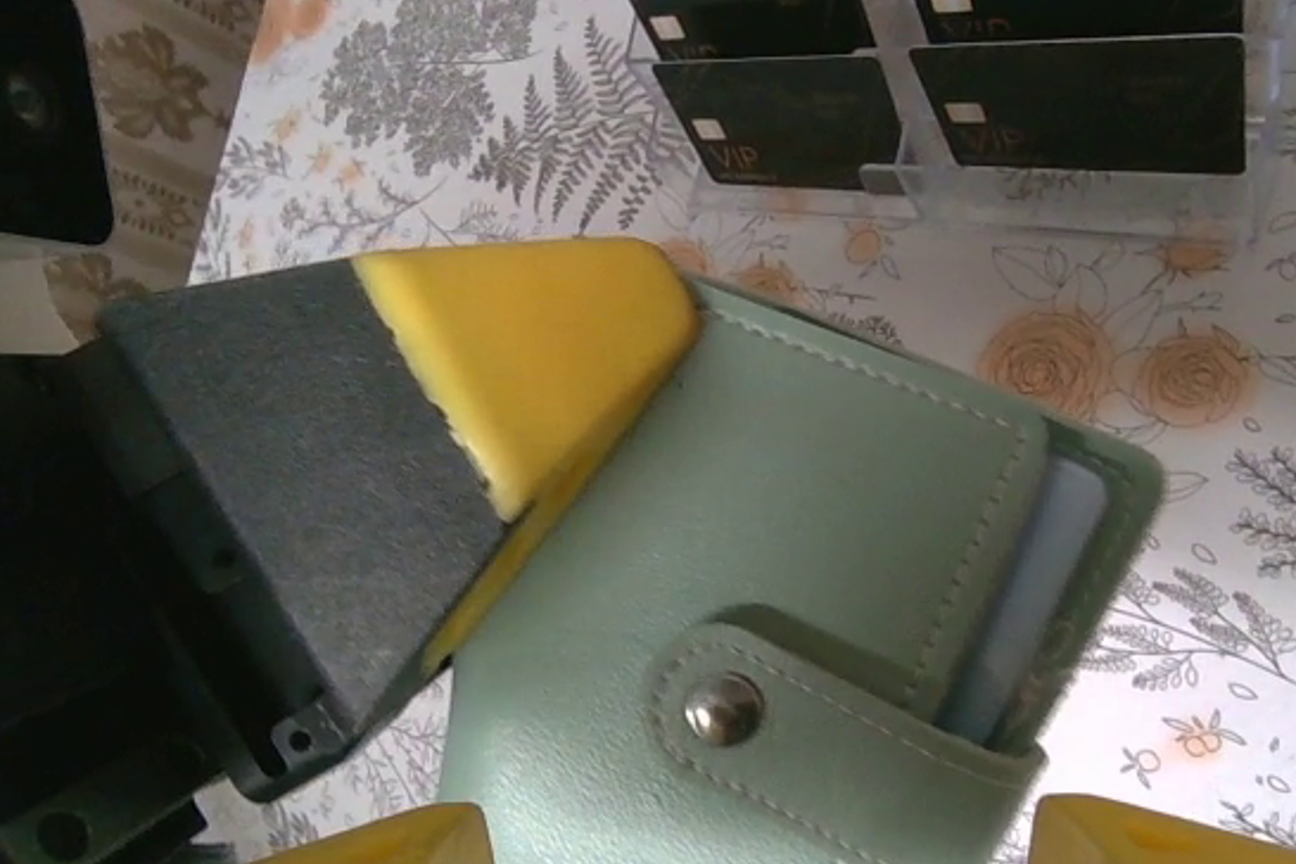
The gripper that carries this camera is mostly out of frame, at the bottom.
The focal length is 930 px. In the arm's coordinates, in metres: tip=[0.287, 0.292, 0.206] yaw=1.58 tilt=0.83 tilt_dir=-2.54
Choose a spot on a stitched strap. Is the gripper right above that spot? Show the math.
Stitched strap: at (903, 798)
Spot straight below the gripper: (881, 809)
Gap right in the picture ≈ 0.003 m
Gap up in the picture ≈ 0.001 m
Picture right, in the arm's axes = (cos(yaw), sin(yaw)) = (cos(1.58), sin(1.58)) = (-0.009, 1.000)
Picture up, in the arm's axes = (-sin(yaw), cos(yaw)) = (-1.000, -0.009)
Move = gap right × picture right + gap up × picture up = 0.003 × (-0.009, 1.000) + 0.001 × (-1.000, -0.009) = (-0.001, 0.003) m
Target = tip + move = (0.287, 0.292) + (-0.001, 0.003) = (0.286, 0.295) m
Distance to move = √((-0.001)² + 0.003²) = 0.003 m
Lined up (within 0.02 m)? 0.003 < 0.02, so yes
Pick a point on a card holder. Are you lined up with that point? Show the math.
Card holder: at (699, 748)
Spot straight below the gripper: (881, 809)
Gap right in the picture ≈ -0.023 m
Gap up in the picture ≈ 0.008 m
Picture right, in the arm's axes = (cos(yaw), sin(yaw)) = (cos(1.58), sin(1.58)) = (-0.009, 1.000)
Picture up, in the arm's axes = (-sin(yaw), cos(yaw)) = (-1.000, -0.009)
Move = gap right × picture right + gap up × picture up = -0.023 × (-0.009, 1.000) + 0.008 × (-1.000, -0.009) = (-0.008, -0.023) m
Target = tip + move = (0.287, 0.292) + (-0.008, -0.023) = (0.279, 0.269) m
Distance to move = √((-0.008)² + (-0.023)²) = 0.024 m
Lined up (within 0.02 m)? 0.024 ≥ 0.02, so no
